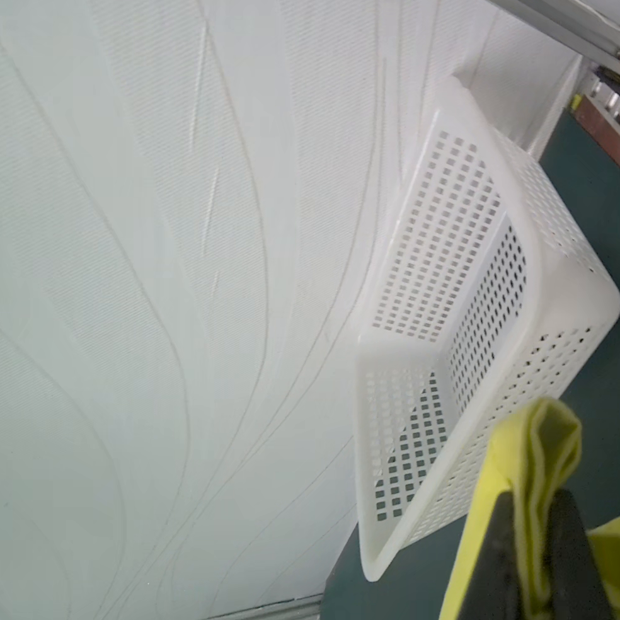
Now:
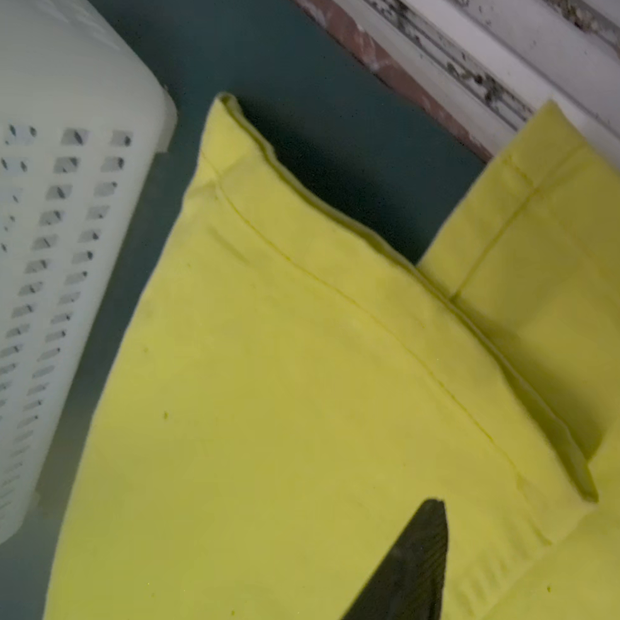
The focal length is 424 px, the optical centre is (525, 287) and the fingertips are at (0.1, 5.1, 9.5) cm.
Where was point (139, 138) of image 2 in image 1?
[595, 325]
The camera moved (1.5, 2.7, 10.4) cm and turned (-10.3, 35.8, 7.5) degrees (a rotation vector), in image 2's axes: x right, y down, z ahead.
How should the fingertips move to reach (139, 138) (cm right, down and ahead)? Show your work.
In image 1: (595, 325)
Lens distortion: small
Corrected for the turn = (595, 325) rotated by (10.3, -35.8, -7.5) degrees = (314, 255)
Parallax in x = 314 − 139 = 175 px
Pixels from centre = 314 − 525 = -211 px
Depth = (focal length × move right − pixels from centre × move ahead) ÷ parallax = (424 × 1.5 − (-211) × 10.4) ÷ 175 = (636 − (-2194.4)) ÷ 175 = 2830.4 ÷ 175 = 16.2 cm
Right of the camera ≈ -14.8 cm
Down from the camera ≈ -5.3 cm
Offset = (right, down, depth) − fingertips = (-14.8, -5.3, 16.2) − (0.1, 5.1, 9.5) = (-14.9, -10.4, 6.7) cm
Between the fingers? no
